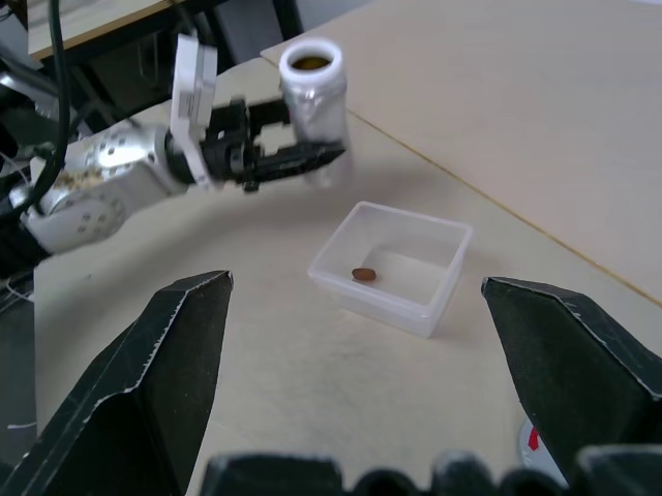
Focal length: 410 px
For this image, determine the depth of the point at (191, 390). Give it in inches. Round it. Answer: 3
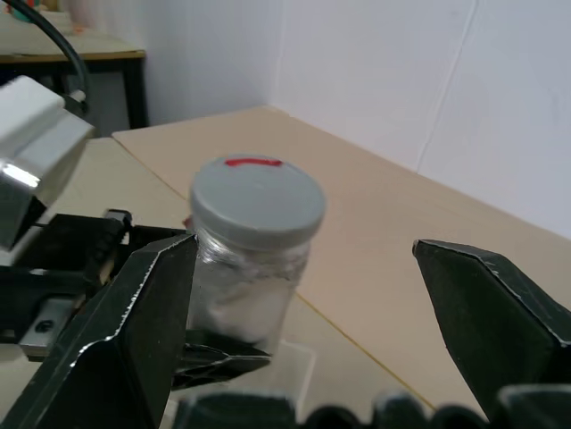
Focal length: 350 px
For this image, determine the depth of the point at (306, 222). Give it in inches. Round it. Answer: 4
